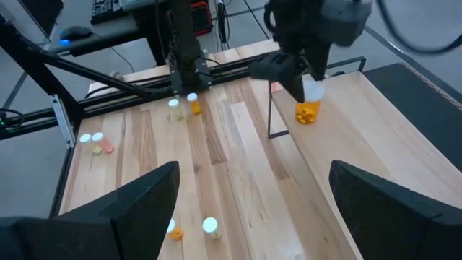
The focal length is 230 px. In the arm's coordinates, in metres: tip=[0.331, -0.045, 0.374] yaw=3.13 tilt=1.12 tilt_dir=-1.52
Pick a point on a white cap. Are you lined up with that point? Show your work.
White cap: at (211, 223)
Spot straight below the gripper: below the picture
Offset right in the picture: about -0.094 m
Offset up in the picture: about 0.104 m
Picture right, in the arm's axes = (cos(yaw), sin(yaw)) = (cos(3.13), sin(3.13)) = (-1.000, 0.012)
Picture up, in the arm's axes = (-sin(yaw), cos(yaw)) = (-0.012, -1.000)
Move = offset right * picture right + offset up * picture up = -0.094 * (-1.000, 0.012) + 0.104 * (-0.012, -1.000) = (0.093, -0.105) m
Goal = tip + move = (0.331, -0.045) + (0.093, -0.105) = (0.424, -0.150) m
Length of the move = sqrt(0.093^2 + (-0.105)^2) = 0.140 m
Lined up (within 0.02 m)? 0.140 >= 0.02, so no
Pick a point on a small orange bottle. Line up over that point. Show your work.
Small orange bottle: at (307, 109)
Spot straight below the gripper: below the picture
Offset right in the picture: about 0.088 m
Offset up in the picture: about 0.238 m
Picture right, in the arm's axes = (cos(yaw), sin(yaw)) = (cos(3.13), sin(3.13)) = (-1.000, 0.012)
Picture up, in the arm's axes = (-sin(yaw), cos(yaw)) = (-0.012, -1.000)
Move = offset right * picture right + offset up * picture up = 0.088 * (-1.000, 0.012) + 0.238 * (-0.012, -1.000) = (-0.091, -0.237) m
Goal = tip + move = (0.331, -0.045) + (-0.091, -0.237) = (0.240, -0.282) m
Length of the move = sqrt((-0.091)^2 + (-0.237)^2) = 0.254 m
Lined up before the move (within 0.02 m)? 0.254 >= 0.02, so no
